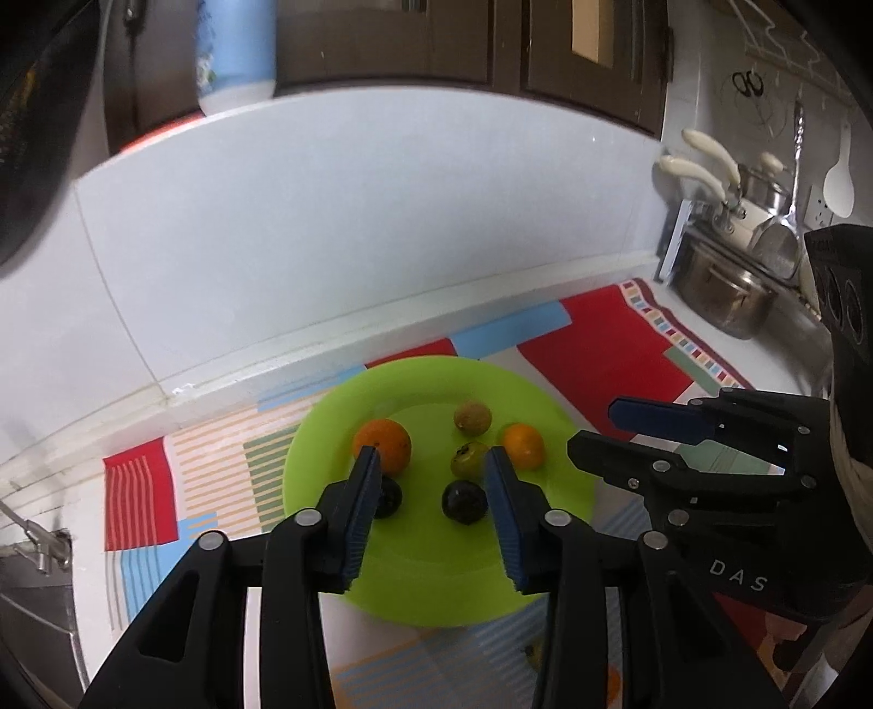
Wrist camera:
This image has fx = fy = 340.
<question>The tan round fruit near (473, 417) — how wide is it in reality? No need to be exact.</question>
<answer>~1 inch</answer>
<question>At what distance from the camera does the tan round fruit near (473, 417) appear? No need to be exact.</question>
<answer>~10 inches</answer>
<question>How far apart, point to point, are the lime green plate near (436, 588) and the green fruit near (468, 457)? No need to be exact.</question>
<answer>~4 inches</answer>
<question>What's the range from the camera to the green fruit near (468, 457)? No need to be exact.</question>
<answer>~9 inches</answer>
